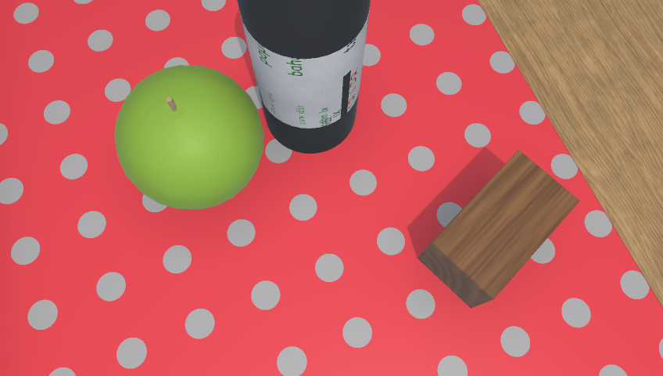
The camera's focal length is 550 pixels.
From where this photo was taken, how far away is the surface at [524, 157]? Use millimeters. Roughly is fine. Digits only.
304

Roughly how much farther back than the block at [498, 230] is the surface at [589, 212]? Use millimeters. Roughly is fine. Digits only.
52

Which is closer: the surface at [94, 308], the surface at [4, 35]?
surface at [94, 308]

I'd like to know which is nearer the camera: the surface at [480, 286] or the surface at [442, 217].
surface at [480, 286]

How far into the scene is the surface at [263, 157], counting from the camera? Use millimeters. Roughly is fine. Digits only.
351

